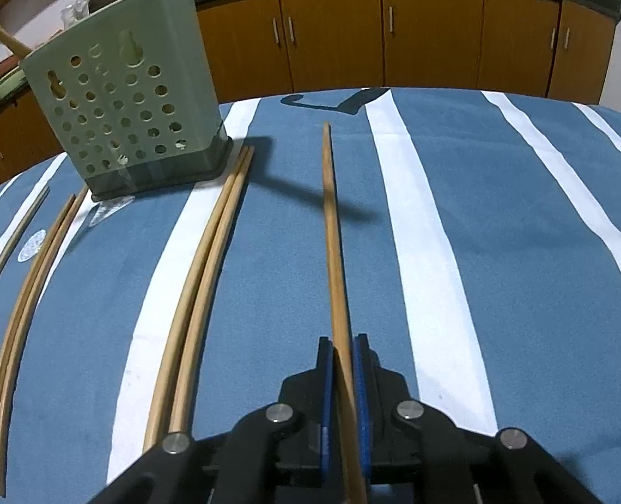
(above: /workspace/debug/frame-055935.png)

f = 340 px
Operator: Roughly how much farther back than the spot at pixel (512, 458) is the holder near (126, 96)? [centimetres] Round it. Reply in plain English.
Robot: The holder near (126, 96) is farther by 13 centimeters.
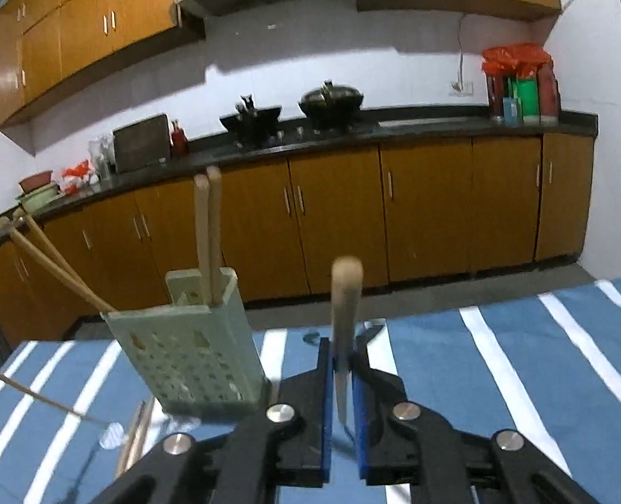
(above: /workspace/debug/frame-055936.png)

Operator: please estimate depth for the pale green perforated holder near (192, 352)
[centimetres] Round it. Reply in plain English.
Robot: The camera is 28 centimeters from the pale green perforated holder near (192, 352).
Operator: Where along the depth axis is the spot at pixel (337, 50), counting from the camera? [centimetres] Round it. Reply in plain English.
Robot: It's 163 centimeters away.
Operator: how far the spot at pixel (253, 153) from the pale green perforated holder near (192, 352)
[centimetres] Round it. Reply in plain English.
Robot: About 118 centimeters.
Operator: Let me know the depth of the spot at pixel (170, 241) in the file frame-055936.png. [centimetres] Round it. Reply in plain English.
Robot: The spot at pixel (170, 241) in the file frame-055936.png sits about 151 centimeters away.
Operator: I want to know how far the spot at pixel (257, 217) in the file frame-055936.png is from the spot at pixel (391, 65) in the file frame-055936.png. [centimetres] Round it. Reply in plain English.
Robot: I get 114 centimeters.
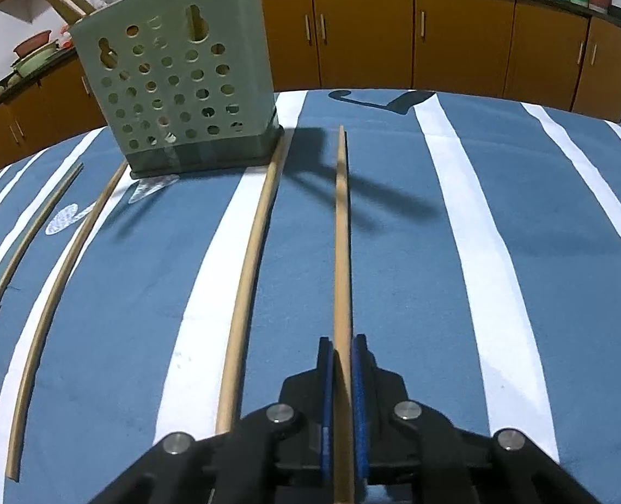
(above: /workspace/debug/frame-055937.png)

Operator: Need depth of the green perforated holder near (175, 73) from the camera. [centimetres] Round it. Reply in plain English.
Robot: The depth is 18 centimeters.
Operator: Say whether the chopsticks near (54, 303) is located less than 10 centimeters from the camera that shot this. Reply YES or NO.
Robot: NO
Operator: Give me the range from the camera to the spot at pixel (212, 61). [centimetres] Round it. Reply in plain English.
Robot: 17 centimeters, roughly.
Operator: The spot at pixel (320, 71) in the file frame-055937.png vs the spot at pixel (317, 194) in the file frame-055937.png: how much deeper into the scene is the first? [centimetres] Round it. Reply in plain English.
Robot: 102 centimeters behind.
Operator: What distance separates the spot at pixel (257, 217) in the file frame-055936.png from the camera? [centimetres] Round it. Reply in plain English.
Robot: I'd estimate 145 centimeters.
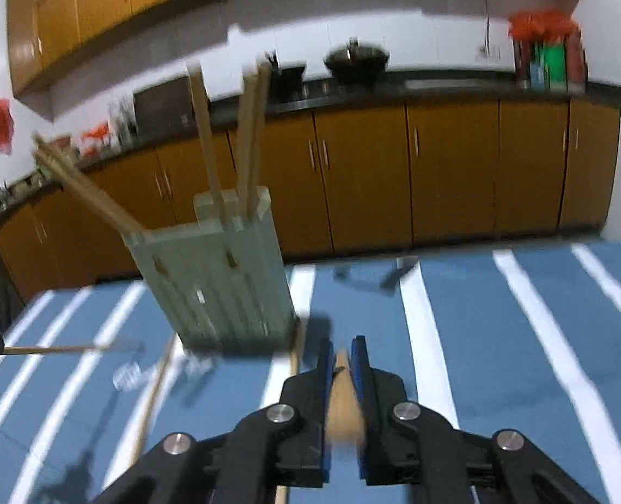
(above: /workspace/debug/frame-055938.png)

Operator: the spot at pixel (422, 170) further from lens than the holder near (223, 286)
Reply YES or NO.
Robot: YES
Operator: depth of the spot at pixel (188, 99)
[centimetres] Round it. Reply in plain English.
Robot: Roughly 177 centimeters.
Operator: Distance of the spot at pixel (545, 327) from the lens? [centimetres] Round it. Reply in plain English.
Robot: About 27 centimeters.
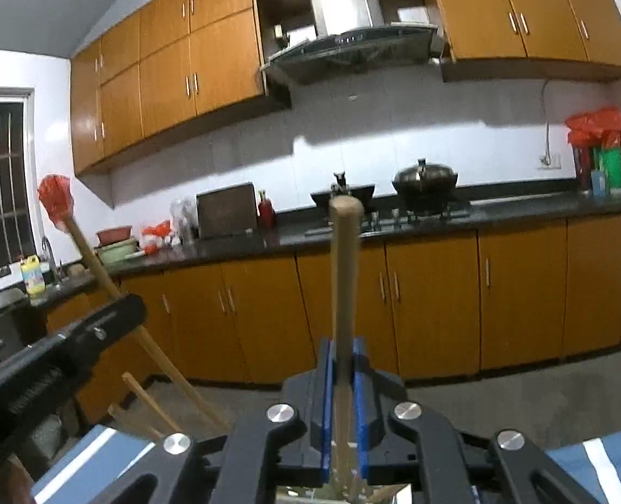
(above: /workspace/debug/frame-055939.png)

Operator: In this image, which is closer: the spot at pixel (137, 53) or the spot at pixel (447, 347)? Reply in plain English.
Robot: The spot at pixel (447, 347) is closest.
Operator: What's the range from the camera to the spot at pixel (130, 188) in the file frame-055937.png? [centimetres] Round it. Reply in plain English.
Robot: About 24 centimeters.
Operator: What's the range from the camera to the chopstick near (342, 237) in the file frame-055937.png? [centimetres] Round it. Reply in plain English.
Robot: Roughly 17 centimeters from the viewpoint.
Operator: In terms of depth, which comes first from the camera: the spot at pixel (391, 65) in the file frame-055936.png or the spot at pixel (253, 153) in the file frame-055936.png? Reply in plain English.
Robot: The spot at pixel (253, 153) in the file frame-055936.png.
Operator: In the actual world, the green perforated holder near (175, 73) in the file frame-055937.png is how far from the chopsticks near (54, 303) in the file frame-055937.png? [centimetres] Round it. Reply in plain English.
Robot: Close to 16 centimeters.
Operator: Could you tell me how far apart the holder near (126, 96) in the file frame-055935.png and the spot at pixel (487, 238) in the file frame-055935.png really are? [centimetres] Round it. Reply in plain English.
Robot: Just about 24 centimeters.
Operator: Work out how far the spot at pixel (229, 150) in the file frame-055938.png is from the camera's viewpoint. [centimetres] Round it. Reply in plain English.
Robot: It's roughly 139 centimeters from the lens.
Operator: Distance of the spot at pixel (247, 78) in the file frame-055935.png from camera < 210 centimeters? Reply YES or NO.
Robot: YES
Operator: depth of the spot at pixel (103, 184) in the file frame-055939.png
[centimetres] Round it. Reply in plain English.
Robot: About 230 centimeters.
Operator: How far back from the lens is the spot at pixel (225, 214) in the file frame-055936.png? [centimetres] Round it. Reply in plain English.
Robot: The spot at pixel (225, 214) in the file frame-055936.png sits about 145 centimeters away.
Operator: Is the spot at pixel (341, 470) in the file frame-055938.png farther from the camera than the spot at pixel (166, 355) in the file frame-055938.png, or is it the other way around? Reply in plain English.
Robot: My answer is the spot at pixel (166, 355) in the file frame-055938.png.
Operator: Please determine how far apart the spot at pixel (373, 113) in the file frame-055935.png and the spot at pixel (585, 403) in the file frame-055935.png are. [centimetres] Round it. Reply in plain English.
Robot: Somewhere around 26 centimeters.
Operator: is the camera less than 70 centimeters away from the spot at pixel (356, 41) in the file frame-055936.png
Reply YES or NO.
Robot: NO
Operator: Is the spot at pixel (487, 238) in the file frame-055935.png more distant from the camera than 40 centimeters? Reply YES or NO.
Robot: NO
